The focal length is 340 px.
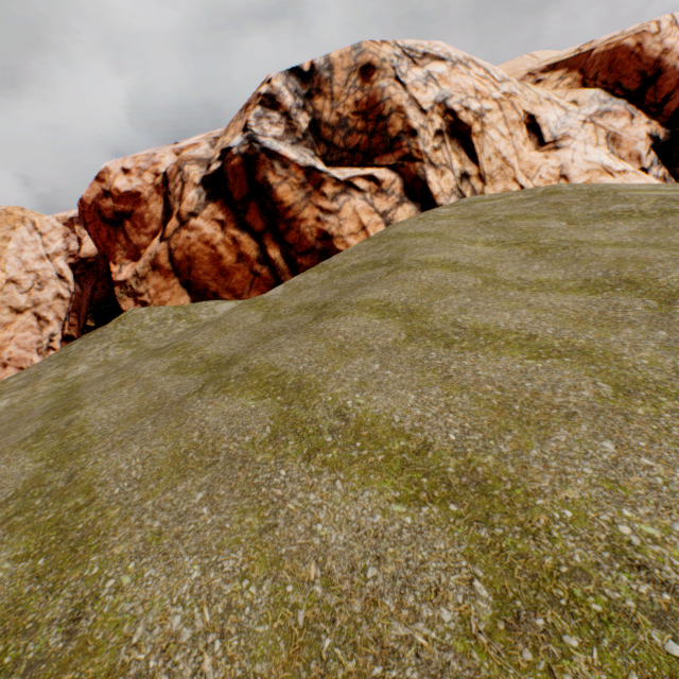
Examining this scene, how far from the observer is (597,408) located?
373 centimetres

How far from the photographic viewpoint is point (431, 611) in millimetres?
2266

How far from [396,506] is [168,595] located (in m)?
2.01

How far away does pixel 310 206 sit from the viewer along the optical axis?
18.9 metres

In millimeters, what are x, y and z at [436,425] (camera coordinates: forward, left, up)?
(4016, -1148, -1023)

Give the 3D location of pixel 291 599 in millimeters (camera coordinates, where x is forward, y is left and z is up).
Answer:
(2537, 361, -1946)

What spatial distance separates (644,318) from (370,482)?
17.7 ft

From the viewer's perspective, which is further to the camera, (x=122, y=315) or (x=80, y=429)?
(x=122, y=315)

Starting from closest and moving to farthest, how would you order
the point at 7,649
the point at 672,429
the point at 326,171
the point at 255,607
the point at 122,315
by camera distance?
the point at 255,607 → the point at 7,649 → the point at 672,429 → the point at 326,171 → the point at 122,315

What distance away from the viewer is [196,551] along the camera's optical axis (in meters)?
3.08

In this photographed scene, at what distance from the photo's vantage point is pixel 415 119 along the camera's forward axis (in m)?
19.2

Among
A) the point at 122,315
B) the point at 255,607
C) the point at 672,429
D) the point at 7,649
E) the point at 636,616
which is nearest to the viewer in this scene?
the point at 636,616

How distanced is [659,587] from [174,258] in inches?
943

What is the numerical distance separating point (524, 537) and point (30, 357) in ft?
205

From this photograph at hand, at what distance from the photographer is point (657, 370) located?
13.9 feet

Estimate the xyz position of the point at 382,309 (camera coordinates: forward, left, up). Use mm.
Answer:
(7691, -973, 685)

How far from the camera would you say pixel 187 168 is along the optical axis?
2144 centimetres

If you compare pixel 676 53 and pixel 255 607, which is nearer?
pixel 255 607

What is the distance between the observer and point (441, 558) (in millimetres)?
2578

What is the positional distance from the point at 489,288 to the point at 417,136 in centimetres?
1513

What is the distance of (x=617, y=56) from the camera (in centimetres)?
2703

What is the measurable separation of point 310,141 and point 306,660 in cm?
2374

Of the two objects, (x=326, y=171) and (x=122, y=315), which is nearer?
(x=326, y=171)
